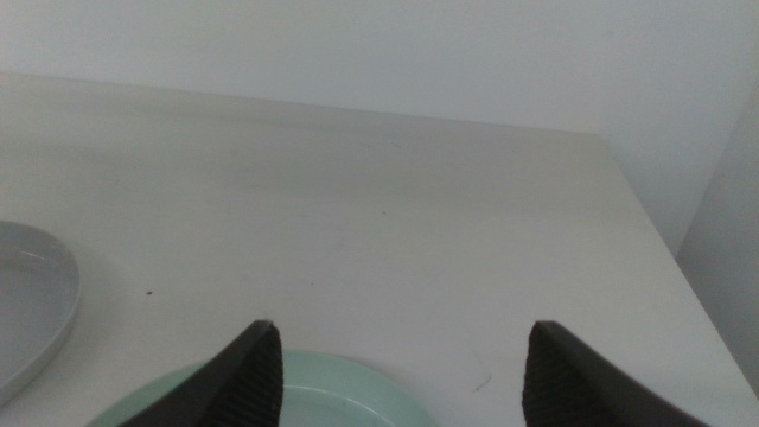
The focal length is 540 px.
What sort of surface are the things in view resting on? A plain, pale tabletop
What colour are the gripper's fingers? Black
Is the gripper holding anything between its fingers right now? No, nothing
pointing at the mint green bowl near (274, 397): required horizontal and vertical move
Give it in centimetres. left by 2.8, down by 0.2
